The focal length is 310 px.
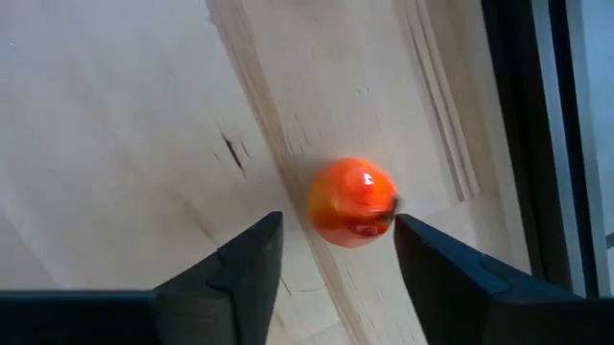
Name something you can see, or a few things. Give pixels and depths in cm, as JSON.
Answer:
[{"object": "small round orange fruit", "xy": [350, 200], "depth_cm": 10.5}]

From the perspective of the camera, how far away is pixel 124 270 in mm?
115

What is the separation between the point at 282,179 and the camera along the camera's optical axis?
0.388ft

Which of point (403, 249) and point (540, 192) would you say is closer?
point (403, 249)

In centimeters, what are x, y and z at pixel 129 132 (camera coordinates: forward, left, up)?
(10.4, 6.0, 1.4)

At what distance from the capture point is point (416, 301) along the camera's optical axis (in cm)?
8.7

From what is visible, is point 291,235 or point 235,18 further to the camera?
point 291,235

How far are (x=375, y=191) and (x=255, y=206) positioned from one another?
45 mm

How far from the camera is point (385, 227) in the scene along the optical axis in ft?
0.361

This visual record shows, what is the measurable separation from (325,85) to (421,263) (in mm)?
68

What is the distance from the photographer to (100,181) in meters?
0.106

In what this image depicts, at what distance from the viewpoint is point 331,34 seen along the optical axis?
0.357 ft

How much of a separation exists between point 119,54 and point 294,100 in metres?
0.058

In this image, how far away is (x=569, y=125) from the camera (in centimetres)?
11.5

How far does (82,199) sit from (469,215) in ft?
0.505

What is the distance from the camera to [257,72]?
10.7 cm

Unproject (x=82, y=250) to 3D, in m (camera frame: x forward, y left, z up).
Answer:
(0.110, 0.081, -0.027)
